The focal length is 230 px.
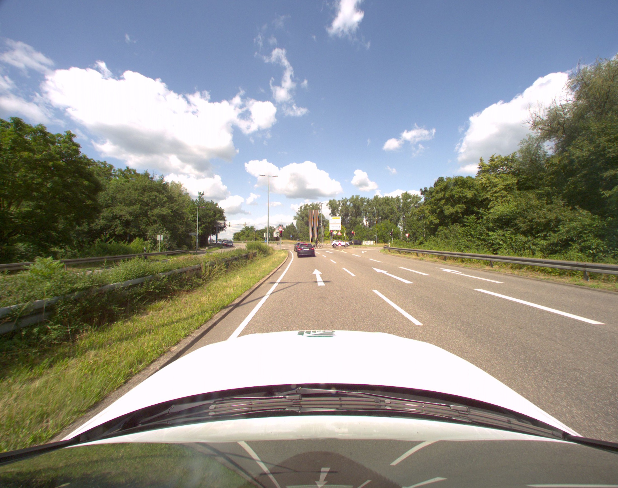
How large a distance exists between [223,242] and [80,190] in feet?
203

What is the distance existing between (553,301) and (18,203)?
26069mm

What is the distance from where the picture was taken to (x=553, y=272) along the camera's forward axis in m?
9.61

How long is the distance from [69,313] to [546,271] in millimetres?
14881

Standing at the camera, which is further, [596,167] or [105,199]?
[105,199]

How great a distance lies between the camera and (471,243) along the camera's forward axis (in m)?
18.2

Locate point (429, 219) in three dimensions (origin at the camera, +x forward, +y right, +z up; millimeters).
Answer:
(32338, 16169, 3164)

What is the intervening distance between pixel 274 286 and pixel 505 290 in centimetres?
725

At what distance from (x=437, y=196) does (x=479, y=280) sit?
2542cm

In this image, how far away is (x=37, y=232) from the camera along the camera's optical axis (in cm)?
1511

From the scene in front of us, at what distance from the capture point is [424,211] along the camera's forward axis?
32.7 m

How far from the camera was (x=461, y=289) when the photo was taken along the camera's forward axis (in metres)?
7.03

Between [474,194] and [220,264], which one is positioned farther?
[474,194]

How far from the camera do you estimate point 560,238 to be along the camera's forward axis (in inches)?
453

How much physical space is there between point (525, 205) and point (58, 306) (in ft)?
67.7

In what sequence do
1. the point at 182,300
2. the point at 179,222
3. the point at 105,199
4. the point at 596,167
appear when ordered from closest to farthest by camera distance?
the point at 182,300
the point at 596,167
the point at 105,199
the point at 179,222

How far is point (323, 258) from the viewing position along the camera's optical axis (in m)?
20.2

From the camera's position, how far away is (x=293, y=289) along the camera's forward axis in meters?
7.35

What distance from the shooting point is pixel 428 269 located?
40.0 ft

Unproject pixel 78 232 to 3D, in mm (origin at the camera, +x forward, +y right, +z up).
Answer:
(25383, -25755, 1102)

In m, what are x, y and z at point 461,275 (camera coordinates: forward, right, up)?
(10.12, 6.47, -1.40)

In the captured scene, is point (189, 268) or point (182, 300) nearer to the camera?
point (182, 300)

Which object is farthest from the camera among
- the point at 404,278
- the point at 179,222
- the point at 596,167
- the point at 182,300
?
the point at 179,222
